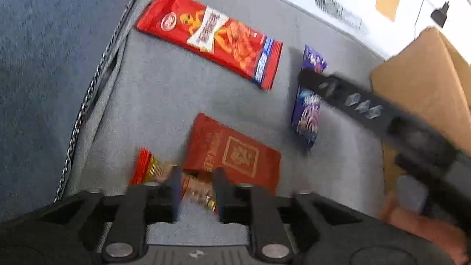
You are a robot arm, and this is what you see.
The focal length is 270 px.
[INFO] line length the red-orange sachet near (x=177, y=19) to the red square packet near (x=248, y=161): 14.9 centimeters
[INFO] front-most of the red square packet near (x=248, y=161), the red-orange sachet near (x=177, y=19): the red square packet
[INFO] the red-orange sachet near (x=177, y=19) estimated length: 14.2 centimeters
